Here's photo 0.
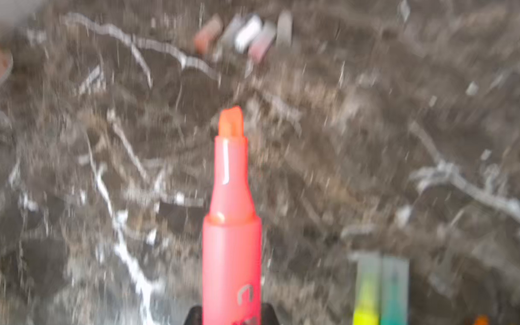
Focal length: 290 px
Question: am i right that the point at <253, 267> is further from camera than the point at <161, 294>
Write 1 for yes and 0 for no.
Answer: 0

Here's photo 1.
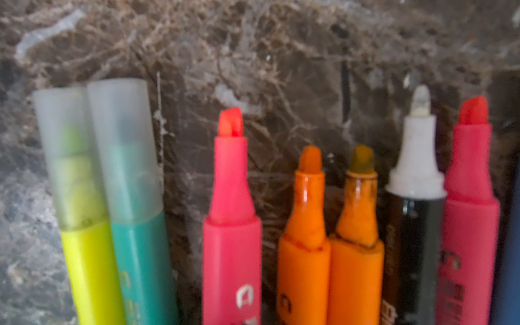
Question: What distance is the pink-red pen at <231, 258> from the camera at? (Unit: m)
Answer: 0.067 metres.

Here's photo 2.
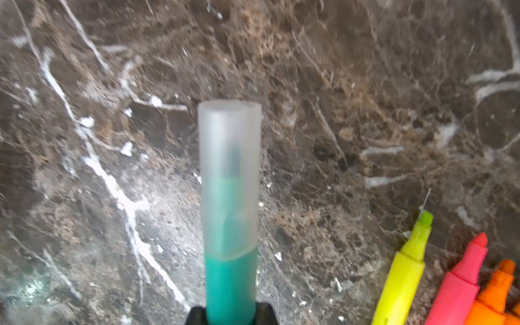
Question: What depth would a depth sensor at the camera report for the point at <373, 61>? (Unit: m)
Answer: 0.180 metres.

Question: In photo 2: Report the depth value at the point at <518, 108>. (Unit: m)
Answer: 0.173 metres.

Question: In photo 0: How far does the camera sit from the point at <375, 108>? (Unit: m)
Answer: 0.265 metres.

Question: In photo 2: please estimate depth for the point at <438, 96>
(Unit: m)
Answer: 0.177 metres.

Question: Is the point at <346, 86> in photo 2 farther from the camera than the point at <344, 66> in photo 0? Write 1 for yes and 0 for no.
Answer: 0

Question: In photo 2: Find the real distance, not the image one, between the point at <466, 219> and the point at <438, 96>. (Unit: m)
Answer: 0.068 metres.

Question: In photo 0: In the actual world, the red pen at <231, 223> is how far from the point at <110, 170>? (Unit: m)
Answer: 0.259 metres.

